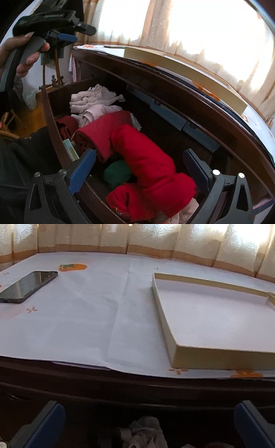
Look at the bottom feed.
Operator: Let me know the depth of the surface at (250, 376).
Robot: Approximately 20.0 centimeters
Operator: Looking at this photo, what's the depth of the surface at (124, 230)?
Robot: Approximately 61.5 centimeters
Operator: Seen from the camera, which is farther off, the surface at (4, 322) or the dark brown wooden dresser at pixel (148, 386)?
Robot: The surface at (4, 322)
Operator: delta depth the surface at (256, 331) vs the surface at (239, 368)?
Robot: Approximately 9.5 centimeters
